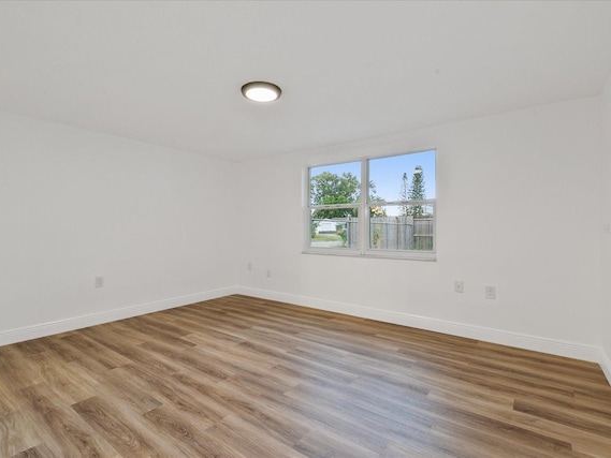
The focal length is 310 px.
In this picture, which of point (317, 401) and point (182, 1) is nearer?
point (182, 1)

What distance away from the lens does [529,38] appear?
186cm

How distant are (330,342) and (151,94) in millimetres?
2745

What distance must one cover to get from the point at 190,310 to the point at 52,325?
1.47 metres

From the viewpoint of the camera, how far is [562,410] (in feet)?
6.35

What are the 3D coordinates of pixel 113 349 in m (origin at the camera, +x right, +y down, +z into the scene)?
(-1.76, 1.10, 2.86)

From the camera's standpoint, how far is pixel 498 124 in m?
3.05

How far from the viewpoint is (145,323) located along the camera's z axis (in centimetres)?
365

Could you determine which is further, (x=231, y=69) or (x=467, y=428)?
(x=231, y=69)

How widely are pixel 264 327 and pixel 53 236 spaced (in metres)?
2.45

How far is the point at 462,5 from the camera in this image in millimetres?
1596

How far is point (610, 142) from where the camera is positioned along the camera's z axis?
2348 mm

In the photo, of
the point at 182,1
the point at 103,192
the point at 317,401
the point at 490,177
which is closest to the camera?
the point at 182,1

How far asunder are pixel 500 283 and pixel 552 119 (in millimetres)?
1545

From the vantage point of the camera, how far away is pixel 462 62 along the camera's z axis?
2.13 metres

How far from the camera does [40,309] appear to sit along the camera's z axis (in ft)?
10.5

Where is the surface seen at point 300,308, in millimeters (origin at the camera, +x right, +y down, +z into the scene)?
(-75, 1101, 4347)

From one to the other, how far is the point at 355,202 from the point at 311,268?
3.62 ft

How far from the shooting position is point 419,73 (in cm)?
228

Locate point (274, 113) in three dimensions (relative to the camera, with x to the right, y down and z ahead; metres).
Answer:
(-0.30, -1.13, 3.05)

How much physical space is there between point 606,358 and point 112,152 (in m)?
5.17

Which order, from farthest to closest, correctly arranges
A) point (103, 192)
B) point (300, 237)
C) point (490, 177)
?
point (300, 237), point (103, 192), point (490, 177)

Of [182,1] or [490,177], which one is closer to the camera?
[182,1]
